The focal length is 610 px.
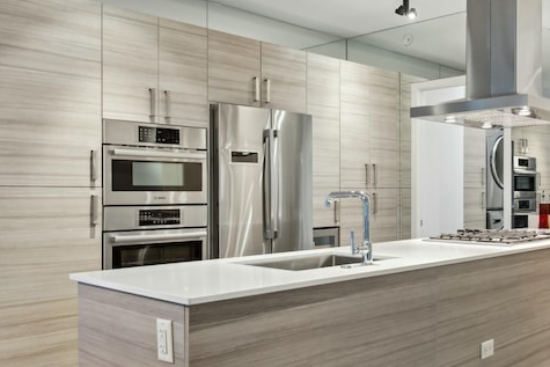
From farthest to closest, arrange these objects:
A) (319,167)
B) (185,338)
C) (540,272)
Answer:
(319,167) → (540,272) → (185,338)

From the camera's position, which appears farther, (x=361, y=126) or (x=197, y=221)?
(x=361, y=126)

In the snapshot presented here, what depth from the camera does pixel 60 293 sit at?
338cm

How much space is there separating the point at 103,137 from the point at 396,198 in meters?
2.90

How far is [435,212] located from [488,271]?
9.34 feet

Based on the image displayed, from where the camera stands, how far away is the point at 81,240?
3.46m

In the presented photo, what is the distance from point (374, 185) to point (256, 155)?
1.40 meters

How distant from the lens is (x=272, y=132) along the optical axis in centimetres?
444

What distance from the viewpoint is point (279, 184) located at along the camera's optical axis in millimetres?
4493

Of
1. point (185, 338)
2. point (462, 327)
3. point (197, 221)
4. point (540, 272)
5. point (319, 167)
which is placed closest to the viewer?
point (185, 338)

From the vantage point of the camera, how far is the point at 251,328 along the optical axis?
1.88 meters

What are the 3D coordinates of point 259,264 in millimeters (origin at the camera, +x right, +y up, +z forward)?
(-65, -352, 2648)

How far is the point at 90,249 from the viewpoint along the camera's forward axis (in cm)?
350

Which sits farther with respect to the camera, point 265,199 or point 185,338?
point 265,199

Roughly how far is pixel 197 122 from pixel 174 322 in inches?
94.8

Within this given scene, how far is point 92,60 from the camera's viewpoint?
3.53 m

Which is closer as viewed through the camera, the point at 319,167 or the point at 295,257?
the point at 295,257

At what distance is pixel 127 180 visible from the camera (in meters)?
3.66

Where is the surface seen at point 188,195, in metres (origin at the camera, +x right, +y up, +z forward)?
(-0.56, -0.08, 3.96)

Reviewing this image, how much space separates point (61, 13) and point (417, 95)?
336 cm

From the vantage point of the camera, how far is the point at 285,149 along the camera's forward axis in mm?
4533

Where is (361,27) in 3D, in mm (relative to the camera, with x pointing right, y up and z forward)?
(785, 1412, 5510)

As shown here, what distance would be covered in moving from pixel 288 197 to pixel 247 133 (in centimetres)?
61
